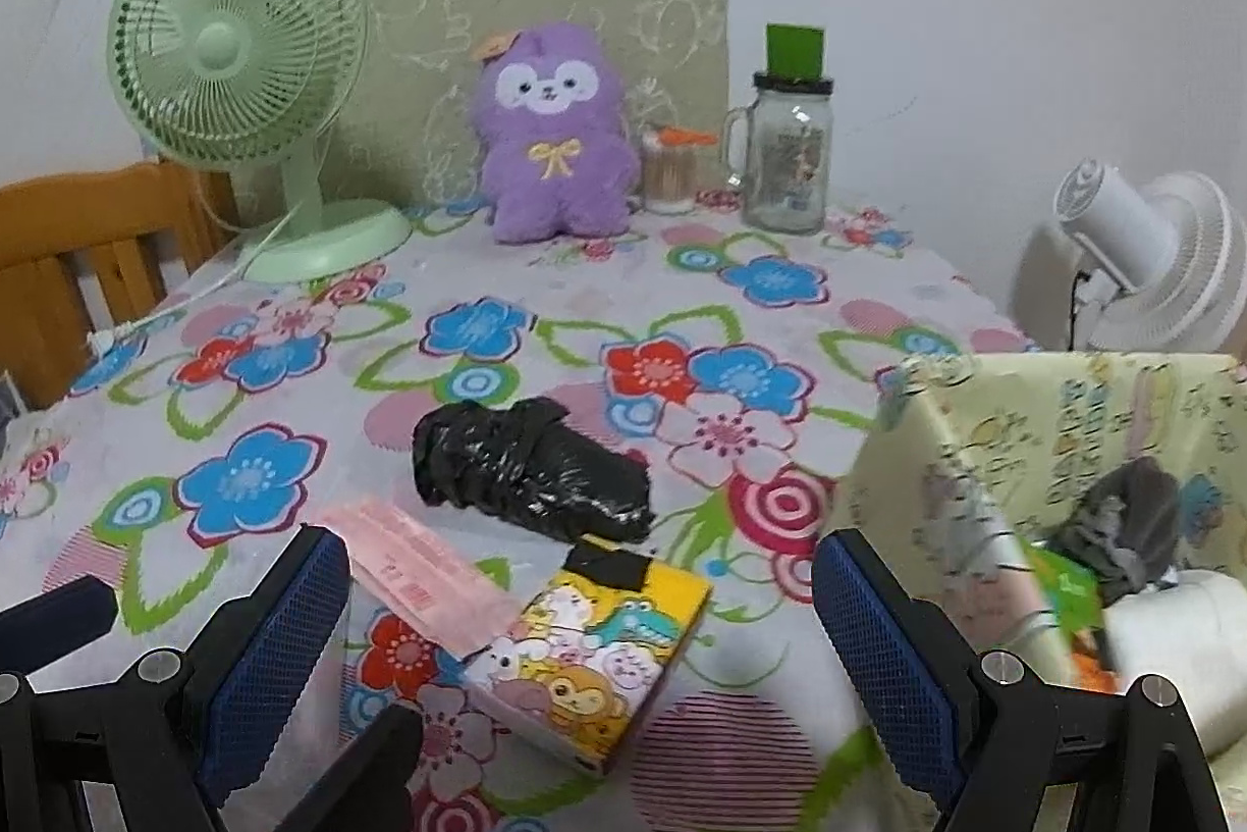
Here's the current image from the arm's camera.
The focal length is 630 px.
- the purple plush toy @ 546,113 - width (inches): 4.9
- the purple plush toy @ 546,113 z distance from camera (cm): 51.4
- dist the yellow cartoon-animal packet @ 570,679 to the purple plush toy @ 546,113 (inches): 18.2
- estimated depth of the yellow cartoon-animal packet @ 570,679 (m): 0.170
